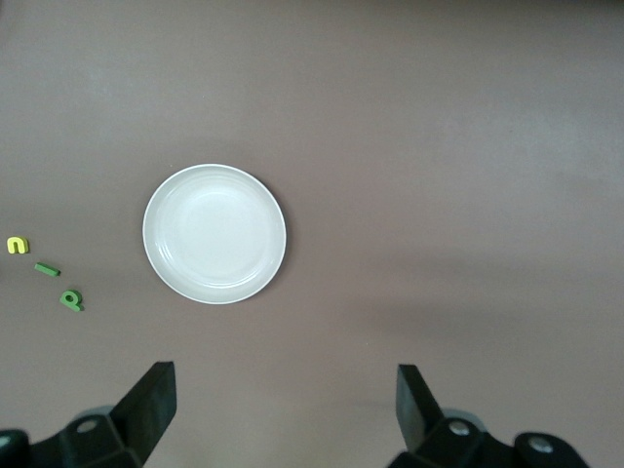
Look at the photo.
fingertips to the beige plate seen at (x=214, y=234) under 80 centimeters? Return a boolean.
true
